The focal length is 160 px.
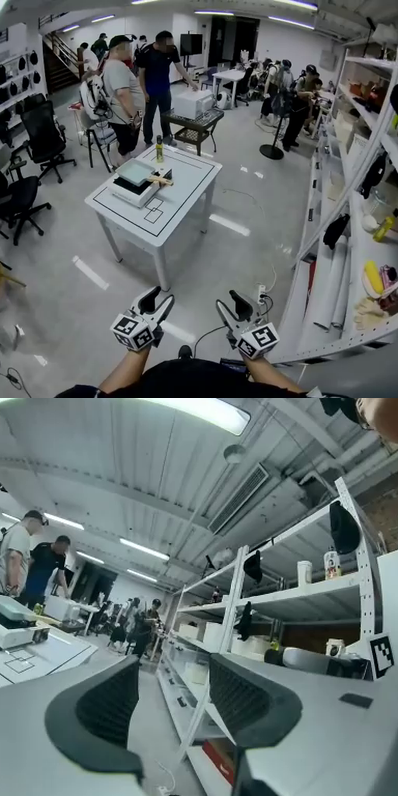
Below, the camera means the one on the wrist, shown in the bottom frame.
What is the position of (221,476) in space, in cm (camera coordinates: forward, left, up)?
(159.1, -31.9, 145.0)

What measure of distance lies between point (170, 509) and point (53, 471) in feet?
7.675

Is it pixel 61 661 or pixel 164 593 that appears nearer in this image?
pixel 61 661

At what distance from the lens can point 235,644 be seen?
1198mm

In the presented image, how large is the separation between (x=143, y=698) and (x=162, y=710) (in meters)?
0.356

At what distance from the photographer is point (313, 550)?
105.9cm

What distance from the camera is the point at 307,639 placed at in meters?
1.272

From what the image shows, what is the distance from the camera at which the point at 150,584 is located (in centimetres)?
501.7

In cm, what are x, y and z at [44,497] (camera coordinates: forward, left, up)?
(226.7, 375.8, 241.7)

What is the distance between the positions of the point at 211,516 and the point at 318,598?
2.168 meters

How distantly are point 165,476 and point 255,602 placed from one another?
1995 millimetres

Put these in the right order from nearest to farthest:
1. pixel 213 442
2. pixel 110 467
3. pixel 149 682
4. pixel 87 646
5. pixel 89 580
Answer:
1. pixel 87 646
2. pixel 213 442
3. pixel 110 467
4. pixel 149 682
5. pixel 89 580

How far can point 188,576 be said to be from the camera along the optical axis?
4.908m

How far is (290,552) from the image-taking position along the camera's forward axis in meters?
1.152

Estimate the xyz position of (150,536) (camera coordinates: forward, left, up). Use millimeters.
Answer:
(3481, 1149, 1468)

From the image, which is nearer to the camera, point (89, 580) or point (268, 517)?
point (268, 517)

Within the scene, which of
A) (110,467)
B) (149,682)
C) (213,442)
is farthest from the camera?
(149,682)

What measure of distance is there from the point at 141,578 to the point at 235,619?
421.2 cm

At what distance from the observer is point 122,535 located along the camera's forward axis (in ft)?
12.124

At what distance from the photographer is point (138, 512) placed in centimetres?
264.5

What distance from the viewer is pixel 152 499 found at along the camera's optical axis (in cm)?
214.3

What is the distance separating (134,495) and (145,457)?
70.5 cm
